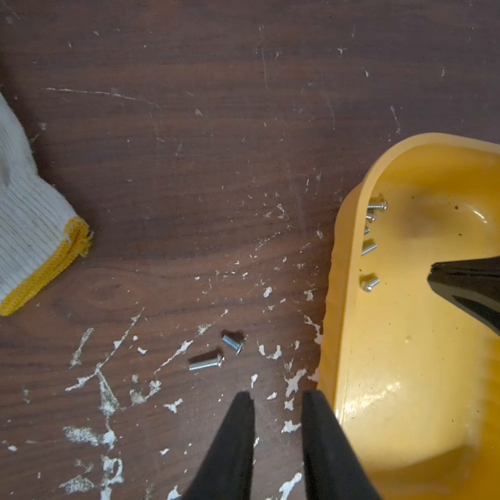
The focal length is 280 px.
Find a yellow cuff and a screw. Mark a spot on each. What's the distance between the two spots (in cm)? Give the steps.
Yellow cuff: pixel (75, 243), depth ~ 17.5 cm
Screw: pixel (214, 361), depth ~ 19.4 cm
Offset across the image ~ 11.3 cm
Depth offset = 19.4 - 17.5 = 1.9 cm
Total distance = sqrt(offset across the image**2 + depth offset**2) = sqrt(11.3**2 + 1.9**2) = 11.5 cm
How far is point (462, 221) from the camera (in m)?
0.230
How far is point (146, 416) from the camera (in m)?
0.191
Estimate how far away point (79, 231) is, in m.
0.174
